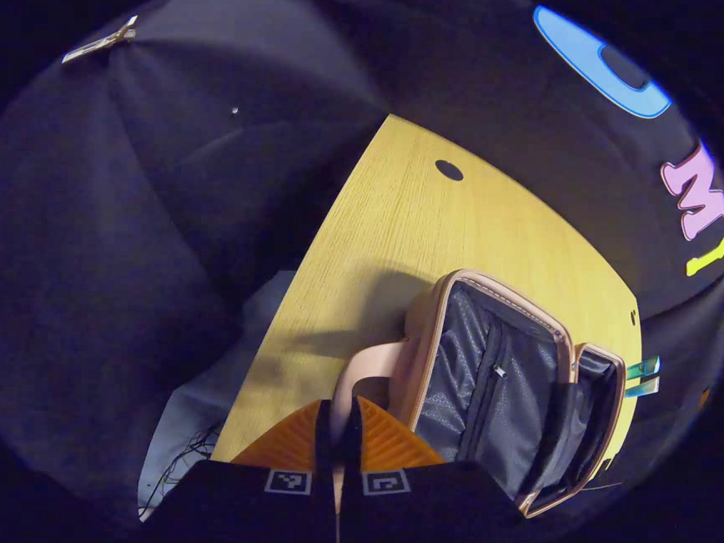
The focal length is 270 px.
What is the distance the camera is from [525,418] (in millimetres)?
225

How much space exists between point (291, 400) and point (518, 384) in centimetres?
24.8

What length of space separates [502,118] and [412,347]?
1.569 feet

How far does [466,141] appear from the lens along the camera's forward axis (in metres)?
0.463

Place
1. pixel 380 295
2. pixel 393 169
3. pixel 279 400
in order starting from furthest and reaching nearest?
pixel 393 169 > pixel 380 295 > pixel 279 400

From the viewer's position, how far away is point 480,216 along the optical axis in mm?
413

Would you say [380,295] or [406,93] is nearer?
[380,295]

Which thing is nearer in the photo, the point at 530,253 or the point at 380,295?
the point at 380,295

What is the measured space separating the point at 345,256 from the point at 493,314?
0.580ft

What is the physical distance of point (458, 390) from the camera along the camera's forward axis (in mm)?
221

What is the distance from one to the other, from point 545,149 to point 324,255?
0.485 metres

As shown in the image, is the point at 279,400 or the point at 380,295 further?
the point at 380,295

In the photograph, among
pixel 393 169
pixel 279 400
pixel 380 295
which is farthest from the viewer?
pixel 393 169

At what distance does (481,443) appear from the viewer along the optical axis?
0.650 ft

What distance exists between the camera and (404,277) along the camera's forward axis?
0.301m

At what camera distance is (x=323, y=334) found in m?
0.238

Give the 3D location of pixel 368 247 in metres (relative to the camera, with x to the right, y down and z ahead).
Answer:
(0.007, -0.031, 0.302)

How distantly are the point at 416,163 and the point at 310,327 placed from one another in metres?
0.357

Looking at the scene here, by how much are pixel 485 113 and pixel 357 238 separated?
0.379 m

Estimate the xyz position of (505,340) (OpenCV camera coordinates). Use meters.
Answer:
(0.165, 0.086, 0.263)

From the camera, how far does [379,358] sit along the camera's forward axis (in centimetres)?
17.5

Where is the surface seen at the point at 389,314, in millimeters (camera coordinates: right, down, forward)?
(30, 50, 273)

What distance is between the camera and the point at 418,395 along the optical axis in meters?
0.150
